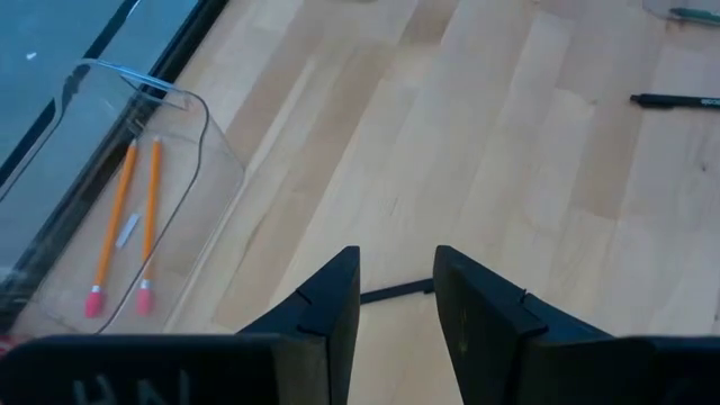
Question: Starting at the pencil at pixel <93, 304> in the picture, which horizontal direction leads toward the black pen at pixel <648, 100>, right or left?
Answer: Right

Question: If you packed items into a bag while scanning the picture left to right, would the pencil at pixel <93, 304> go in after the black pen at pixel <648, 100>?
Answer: No

